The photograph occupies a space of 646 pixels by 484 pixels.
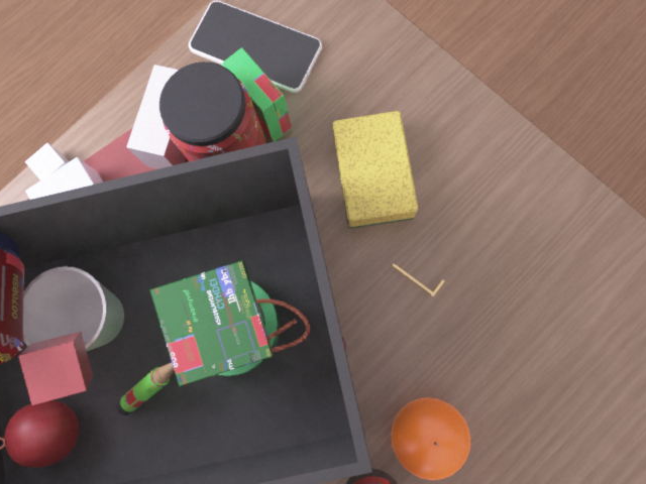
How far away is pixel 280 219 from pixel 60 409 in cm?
29.0

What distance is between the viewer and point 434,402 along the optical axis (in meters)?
0.53

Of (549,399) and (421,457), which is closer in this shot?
(421,457)

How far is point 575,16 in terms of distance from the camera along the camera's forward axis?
1328 millimetres

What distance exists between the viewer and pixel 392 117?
1.968ft

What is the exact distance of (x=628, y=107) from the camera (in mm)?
1279

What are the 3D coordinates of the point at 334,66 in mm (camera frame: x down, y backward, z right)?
(-202, -655, 13)

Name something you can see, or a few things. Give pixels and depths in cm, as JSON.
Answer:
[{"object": "hex key", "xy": [418, 282], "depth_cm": 59.7}, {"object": "block", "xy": [46, 161], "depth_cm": 61.3}]

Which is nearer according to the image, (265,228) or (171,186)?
(171,186)

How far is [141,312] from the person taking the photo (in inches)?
23.81

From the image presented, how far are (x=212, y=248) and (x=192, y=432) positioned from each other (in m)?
0.19

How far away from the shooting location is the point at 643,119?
127.2 cm

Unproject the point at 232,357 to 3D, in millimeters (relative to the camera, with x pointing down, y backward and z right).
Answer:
(100, -492, -79)

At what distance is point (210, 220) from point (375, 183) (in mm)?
179

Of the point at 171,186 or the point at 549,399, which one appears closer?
the point at 171,186

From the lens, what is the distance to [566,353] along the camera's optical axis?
581 mm

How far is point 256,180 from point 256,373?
204mm

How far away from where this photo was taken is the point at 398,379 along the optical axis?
0.58 meters
